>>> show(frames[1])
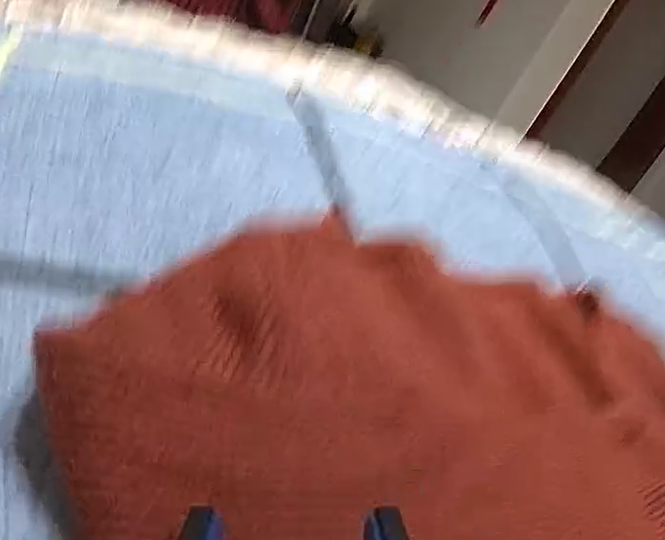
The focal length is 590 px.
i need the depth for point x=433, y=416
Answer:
179 millimeters
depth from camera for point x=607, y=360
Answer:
280 millimeters
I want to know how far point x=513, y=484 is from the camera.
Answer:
173 millimeters
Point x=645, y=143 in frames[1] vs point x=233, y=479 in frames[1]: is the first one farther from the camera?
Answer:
Yes
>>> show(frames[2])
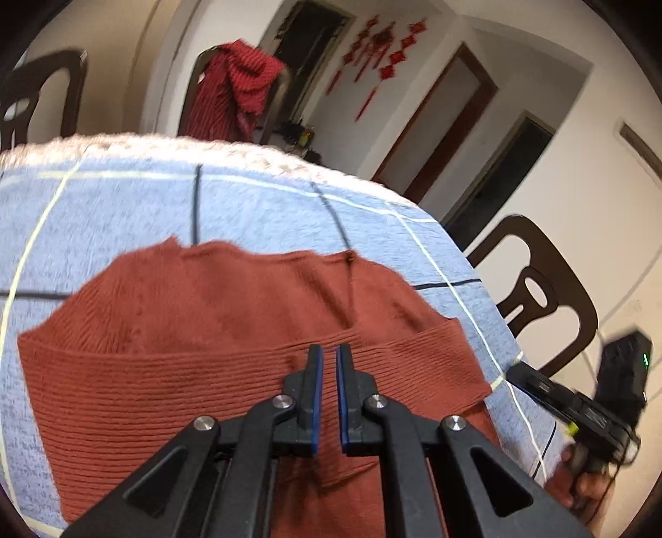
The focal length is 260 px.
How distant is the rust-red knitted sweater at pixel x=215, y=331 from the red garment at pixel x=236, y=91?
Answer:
908 millimeters
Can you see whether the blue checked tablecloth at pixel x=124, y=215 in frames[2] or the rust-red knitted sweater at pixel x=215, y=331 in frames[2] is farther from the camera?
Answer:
The blue checked tablecloth
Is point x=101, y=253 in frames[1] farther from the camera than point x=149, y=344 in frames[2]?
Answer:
Yes
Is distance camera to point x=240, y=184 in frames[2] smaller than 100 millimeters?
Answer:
No
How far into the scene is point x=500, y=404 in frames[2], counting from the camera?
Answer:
232 millimeters
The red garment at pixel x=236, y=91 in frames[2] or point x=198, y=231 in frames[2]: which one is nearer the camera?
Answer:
Point x=198, y=231 in frames[2]
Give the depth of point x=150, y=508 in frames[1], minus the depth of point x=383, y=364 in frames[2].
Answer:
-75 millimeters
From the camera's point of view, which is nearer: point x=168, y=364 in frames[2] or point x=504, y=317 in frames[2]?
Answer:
Point x=168, y=364 in frames[2]
